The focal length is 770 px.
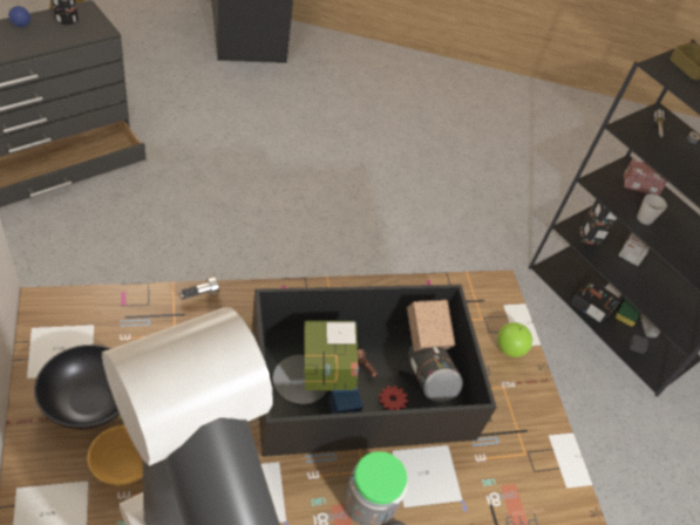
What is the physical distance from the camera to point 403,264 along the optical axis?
2.843 metres

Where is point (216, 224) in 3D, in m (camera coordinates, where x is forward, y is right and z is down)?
(2.831, -0.487, -0.138)

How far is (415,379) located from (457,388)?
0.132m

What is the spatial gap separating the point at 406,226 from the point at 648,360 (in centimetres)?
102.8

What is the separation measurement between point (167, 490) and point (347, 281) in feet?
2.590

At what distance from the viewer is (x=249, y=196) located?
294.7 cm

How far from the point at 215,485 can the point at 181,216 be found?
90.53 inches

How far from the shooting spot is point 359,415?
1.204 meters

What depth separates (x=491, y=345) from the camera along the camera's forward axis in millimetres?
1484

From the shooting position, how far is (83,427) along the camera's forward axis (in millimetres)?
1204

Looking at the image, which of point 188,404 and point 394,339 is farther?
point 394,339

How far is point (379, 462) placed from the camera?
1.173 m

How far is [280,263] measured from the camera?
2759 millimetres

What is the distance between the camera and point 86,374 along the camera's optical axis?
130.9 cm

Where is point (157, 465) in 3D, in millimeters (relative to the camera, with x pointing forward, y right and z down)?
(737, -184, 195)

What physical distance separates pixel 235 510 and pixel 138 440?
9.7cm

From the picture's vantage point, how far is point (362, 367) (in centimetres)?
140.2

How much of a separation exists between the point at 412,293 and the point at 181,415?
33.05 inches

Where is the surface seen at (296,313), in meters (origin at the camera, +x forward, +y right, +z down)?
(1.397, -0.098, 0.093)
